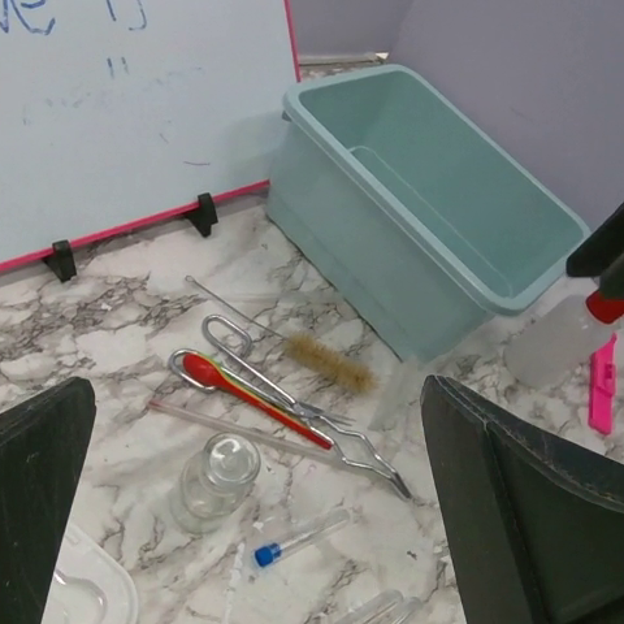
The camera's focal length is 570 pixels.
Question: How far off are the gripper fingertips from the pink-framed whiteboard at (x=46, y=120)?
Answer: Roughly 39.5 cm.

Question: Along the approach direction, how far is the blue cap past the fingertips?
Answer: Roughly 5.1 cm.

